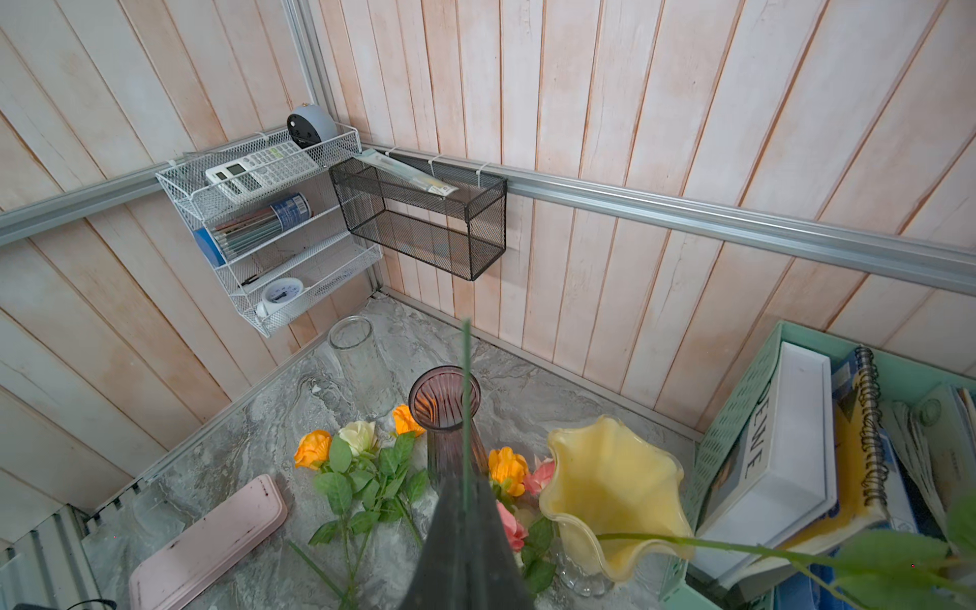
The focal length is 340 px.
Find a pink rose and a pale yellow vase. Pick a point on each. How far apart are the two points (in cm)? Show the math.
Pink rose: pixel (513, 532), depth ≈ 7.0 cm
Pale yellow vase: pixel (611, 492), depth ≈ 40.4 cm
Gap across the image ≈ 23.3 cm
Depth gap = 40.4 − 7.0 = 33.4 cm
Straight-line distance = √(gap across the image² + depth gap²) = √(23.3² + 33.4²) = 40.7 cm
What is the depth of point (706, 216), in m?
0.444
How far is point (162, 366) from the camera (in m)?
0.639
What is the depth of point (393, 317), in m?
0.916
